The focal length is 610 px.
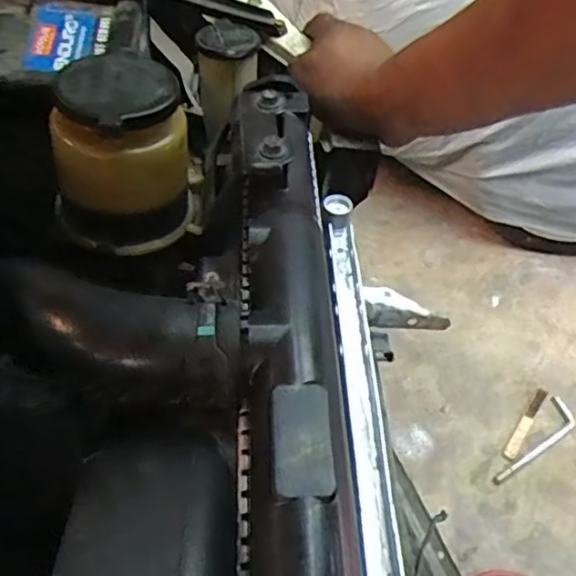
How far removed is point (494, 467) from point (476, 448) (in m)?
0.047

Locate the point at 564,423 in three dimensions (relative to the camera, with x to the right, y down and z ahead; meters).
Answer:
(0.566, 0.277, 1.248)

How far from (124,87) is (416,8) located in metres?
1.075

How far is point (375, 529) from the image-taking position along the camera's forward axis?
11.64 inches

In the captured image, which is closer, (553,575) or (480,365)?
(553,575)

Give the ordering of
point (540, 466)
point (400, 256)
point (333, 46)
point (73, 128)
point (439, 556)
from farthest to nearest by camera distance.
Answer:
1. point (400, 256)
2. point (540, 466)
3. point (439, 556)
4. point (333, 46)
5. point (73, 128)

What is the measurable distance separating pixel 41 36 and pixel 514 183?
3.837 feet

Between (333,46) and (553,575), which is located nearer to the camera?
(333,46)

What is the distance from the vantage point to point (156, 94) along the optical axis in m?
0.333

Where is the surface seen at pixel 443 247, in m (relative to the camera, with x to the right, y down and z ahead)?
(0.408, -0.106, 1.598)

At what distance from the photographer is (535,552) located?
3.548 ft

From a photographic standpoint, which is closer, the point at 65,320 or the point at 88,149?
the point at 65,320

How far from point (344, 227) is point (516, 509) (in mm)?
934

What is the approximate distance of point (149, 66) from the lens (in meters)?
0.346

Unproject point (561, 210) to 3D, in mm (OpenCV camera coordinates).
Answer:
(655, -184, 1458)

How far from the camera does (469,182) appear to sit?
139.0cm

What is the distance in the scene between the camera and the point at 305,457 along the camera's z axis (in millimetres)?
235

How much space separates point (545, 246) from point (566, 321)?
0.740 feet

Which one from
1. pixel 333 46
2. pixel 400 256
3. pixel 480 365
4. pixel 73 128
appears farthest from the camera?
pixel 400 256

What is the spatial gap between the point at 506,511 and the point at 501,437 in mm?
155

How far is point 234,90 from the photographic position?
1.655 ft

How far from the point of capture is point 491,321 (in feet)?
4.651

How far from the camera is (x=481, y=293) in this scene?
147.5 cm
